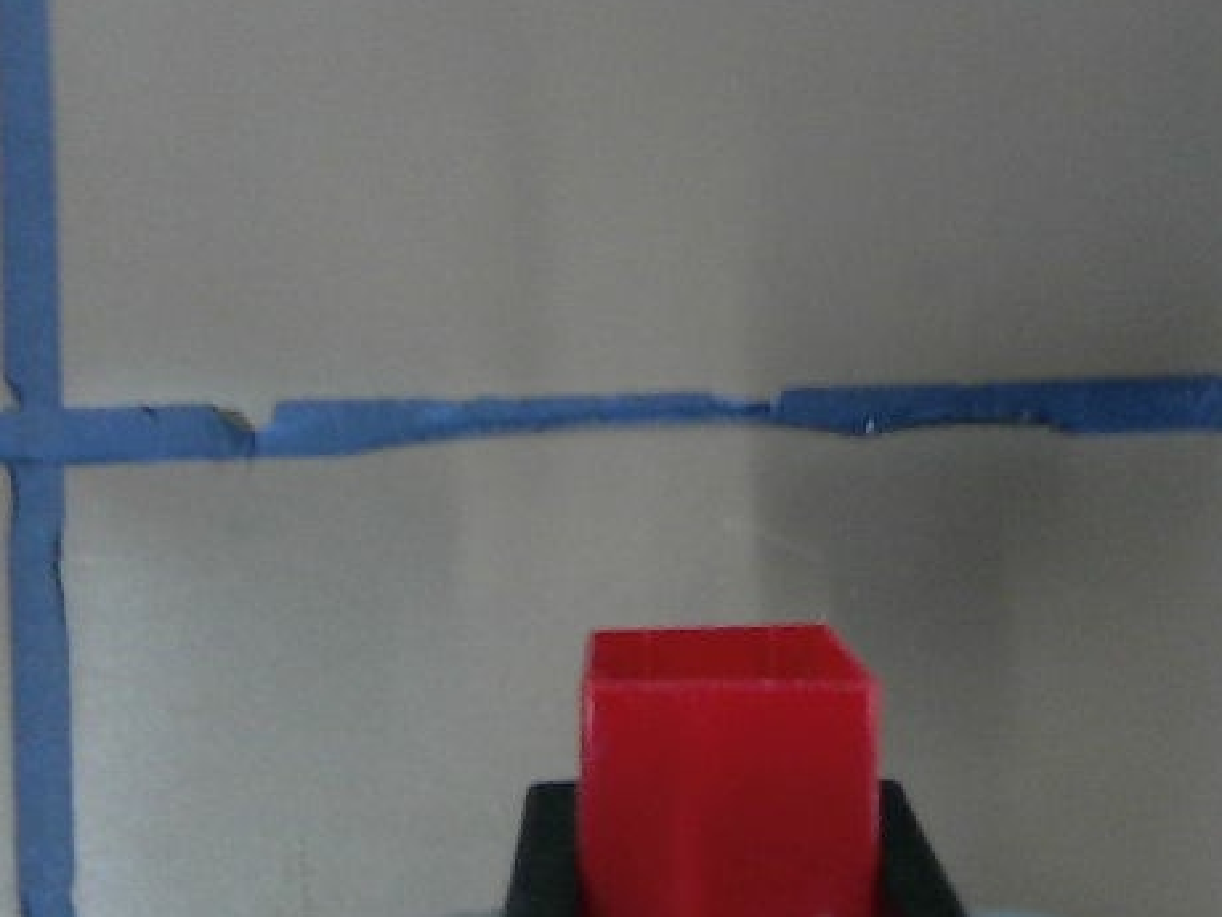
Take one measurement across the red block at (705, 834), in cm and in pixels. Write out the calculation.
Real size ~ 3.3 cm
Edges: (577, 834), (877, 834)
Size in the image = 877 - 577 = 300 px
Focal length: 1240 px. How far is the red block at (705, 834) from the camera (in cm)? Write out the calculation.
Distance = focal length * real size / size in the image = 1240 * 3.3 / 300 = 13.6 cm
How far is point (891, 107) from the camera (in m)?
0.220
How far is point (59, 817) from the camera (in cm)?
21.6
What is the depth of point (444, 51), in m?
0.218
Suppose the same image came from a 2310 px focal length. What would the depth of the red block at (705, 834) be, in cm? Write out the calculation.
Distance = focal length * real size / size in the image = 2310 * 3.3 / 300 = 25.4 cm
